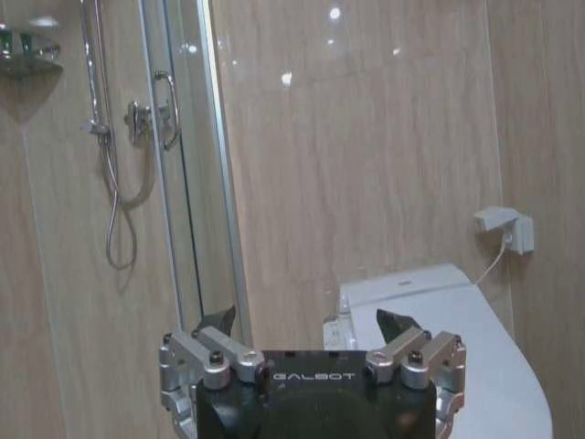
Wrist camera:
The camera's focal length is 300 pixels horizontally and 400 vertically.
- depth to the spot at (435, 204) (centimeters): 114.4
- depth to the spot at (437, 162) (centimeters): 114.7
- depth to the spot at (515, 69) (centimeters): 106.9
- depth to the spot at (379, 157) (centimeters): 116.7
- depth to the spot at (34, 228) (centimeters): 128.8
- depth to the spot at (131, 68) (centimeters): 125.3
